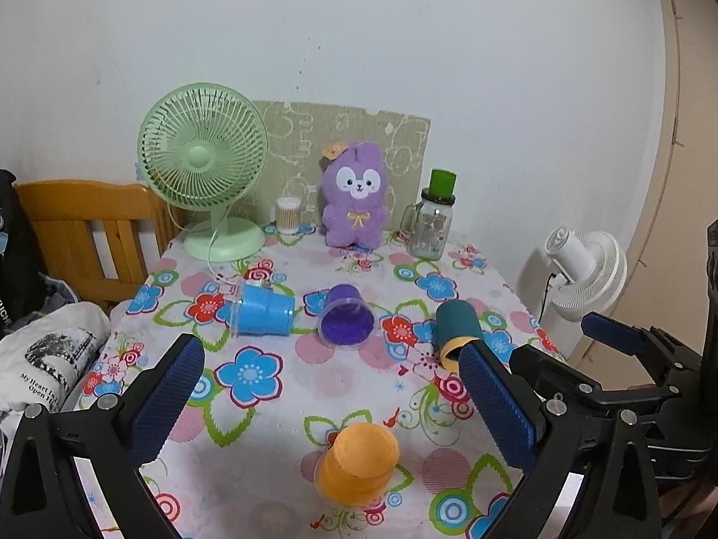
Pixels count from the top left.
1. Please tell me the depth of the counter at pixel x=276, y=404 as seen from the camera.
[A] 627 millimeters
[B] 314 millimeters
B
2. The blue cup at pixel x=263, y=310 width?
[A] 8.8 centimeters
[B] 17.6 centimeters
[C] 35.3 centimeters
A
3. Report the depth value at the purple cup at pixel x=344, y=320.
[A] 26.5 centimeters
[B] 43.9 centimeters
B
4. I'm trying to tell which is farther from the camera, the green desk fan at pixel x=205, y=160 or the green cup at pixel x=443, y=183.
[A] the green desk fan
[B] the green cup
B
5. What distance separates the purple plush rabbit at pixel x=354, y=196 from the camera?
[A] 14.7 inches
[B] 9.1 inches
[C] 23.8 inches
C
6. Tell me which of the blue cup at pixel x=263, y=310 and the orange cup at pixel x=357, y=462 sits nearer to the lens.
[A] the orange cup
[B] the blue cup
A
